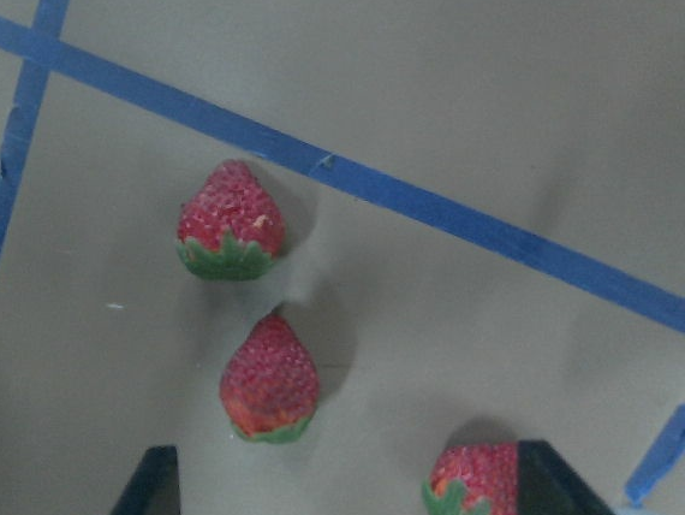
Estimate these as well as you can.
The side offset from the fingertips to the red strawberry seen at <269, 383> works out to 2.2 cm left.
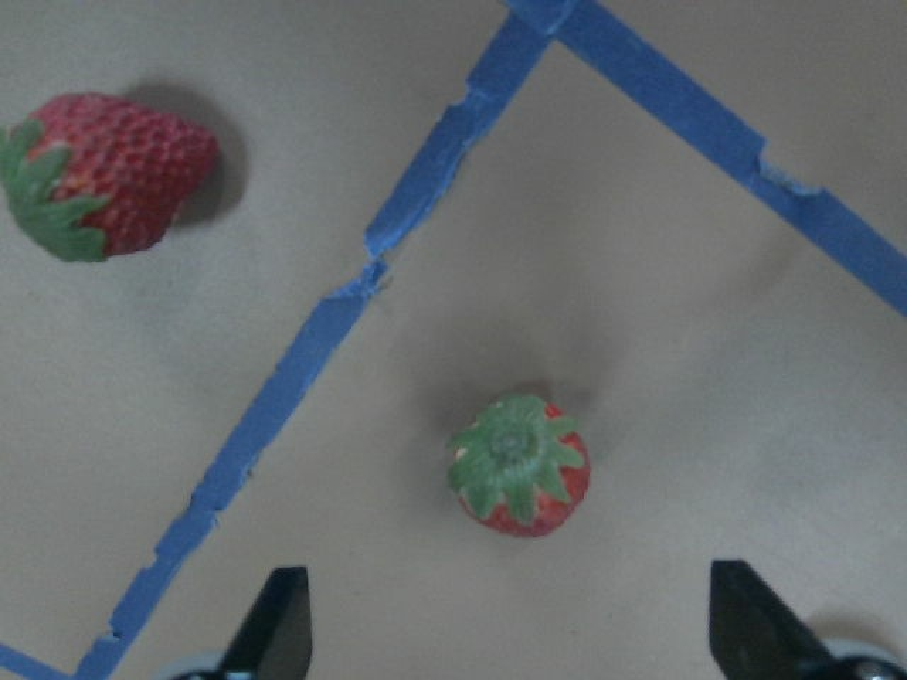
The side offset from the fingertips to the red strawberry seen at <99, 169> works out to 7.5 cm left.
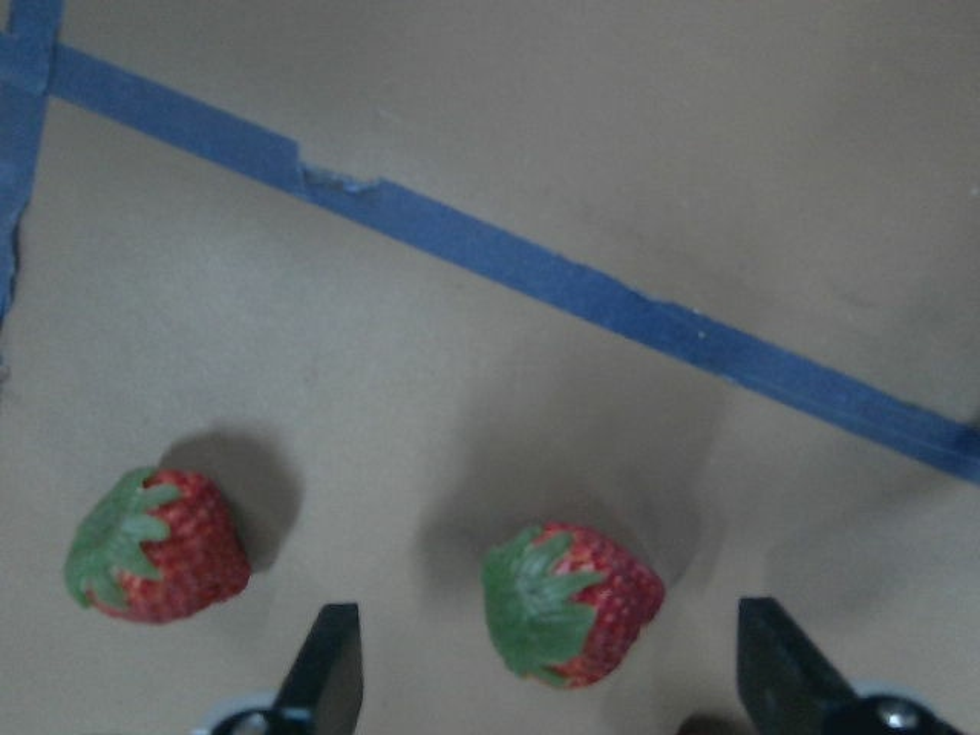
The side offset from the fingertips to the red strawberry seen at <570, 597> works out to 0.2 cm right.
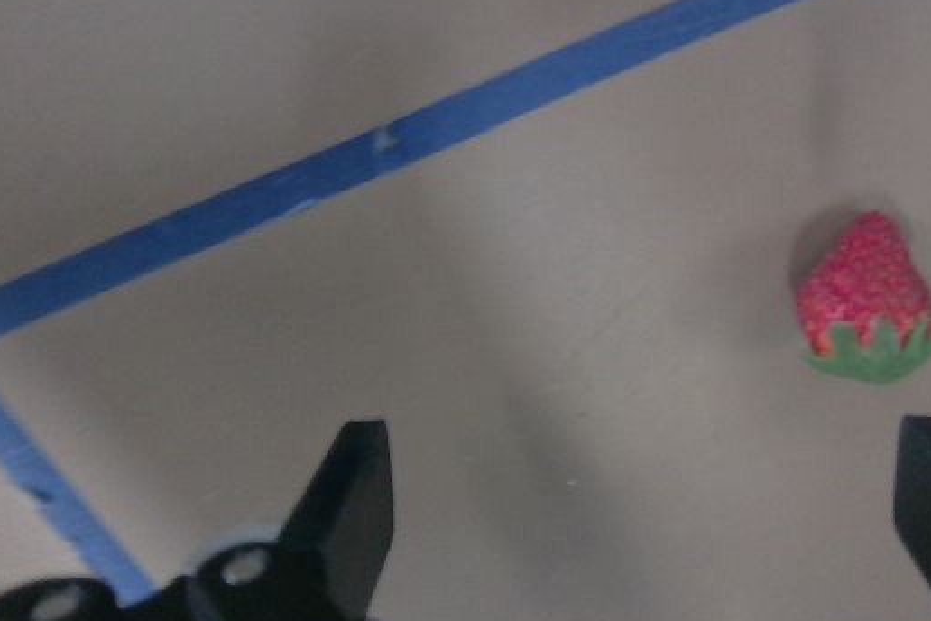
The side offset from the fingertips to the red strawberry seen at <865, 304> works out to 5.0 cm right.
